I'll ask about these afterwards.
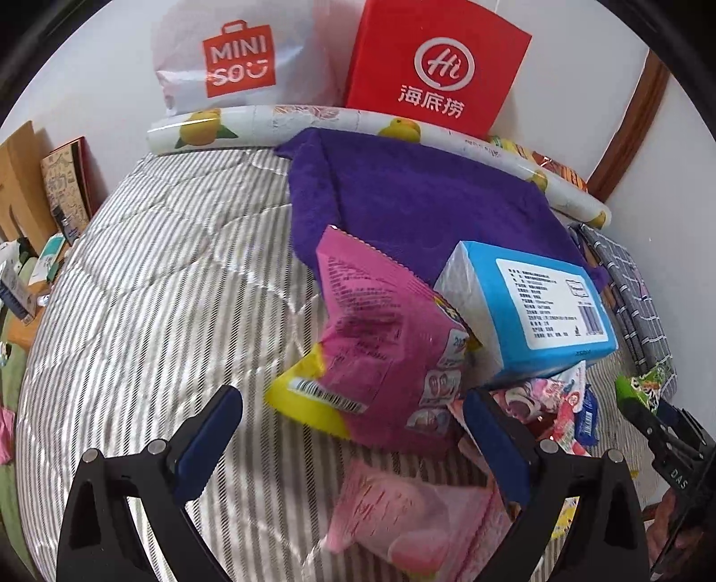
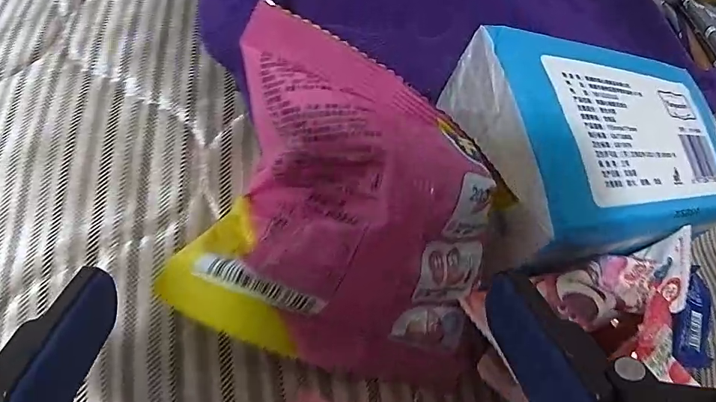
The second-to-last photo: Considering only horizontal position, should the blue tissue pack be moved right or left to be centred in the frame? Left
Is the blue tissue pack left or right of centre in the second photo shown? Right
